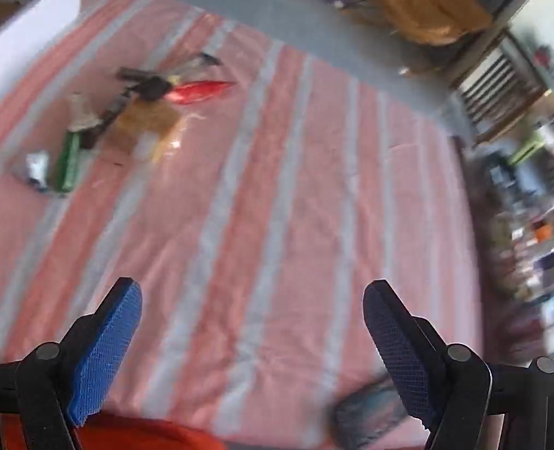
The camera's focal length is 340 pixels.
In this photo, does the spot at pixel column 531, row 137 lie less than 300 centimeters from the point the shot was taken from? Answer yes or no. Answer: Yes.
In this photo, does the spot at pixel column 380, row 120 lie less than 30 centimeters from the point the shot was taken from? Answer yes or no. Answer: No.
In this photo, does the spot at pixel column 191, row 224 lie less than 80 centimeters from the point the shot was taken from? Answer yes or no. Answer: Yes.
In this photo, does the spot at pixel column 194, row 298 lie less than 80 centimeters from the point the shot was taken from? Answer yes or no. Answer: Yes.
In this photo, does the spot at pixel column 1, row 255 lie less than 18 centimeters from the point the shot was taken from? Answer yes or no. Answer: No.
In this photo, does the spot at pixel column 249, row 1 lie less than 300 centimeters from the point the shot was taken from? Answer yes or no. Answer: Yes.
